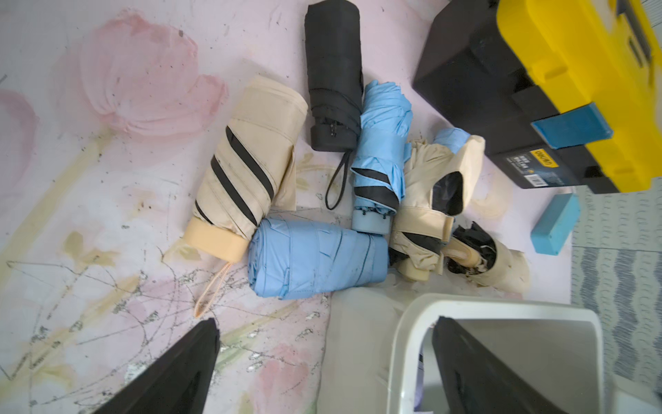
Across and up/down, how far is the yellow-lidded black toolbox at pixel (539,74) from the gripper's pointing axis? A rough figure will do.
Right by 0.23 m; up by 0.09 m.
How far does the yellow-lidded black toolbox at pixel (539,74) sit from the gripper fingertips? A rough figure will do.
0.33 m.
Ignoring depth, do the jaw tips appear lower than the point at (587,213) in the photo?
Yes.
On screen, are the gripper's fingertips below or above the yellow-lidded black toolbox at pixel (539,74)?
Below.
